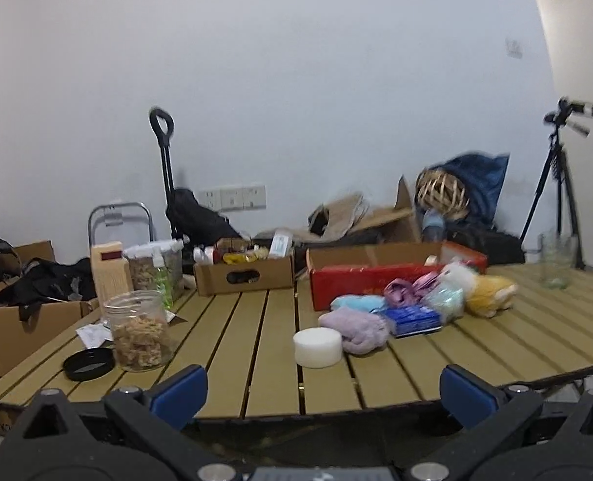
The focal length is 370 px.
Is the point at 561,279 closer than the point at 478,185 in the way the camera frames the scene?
Yes

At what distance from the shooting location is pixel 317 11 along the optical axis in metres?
1.277

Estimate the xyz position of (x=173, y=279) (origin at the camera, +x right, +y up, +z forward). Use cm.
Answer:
(-26.7, -8.1, 75.8)

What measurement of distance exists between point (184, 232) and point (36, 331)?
563mm

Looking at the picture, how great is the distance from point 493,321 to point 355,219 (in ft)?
1.861

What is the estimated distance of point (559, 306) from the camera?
50.0 centimetres

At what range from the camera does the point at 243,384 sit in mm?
383

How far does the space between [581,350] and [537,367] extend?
3.44 inches

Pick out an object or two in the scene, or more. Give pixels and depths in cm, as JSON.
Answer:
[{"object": "cardboard tray", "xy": [243, 274], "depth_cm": 77.3}]

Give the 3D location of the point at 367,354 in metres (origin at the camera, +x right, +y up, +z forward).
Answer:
(0.088, -0.141, 0.429)

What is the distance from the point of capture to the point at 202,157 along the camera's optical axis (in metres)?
1.341

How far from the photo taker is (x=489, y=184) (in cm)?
116.9

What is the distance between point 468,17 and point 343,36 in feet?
1.987

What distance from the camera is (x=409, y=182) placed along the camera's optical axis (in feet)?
4.484

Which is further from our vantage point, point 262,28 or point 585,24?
point 585,24

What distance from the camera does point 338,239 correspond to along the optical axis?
901 millimetres

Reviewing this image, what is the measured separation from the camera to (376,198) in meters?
1.376

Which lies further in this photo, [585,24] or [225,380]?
[585,24]
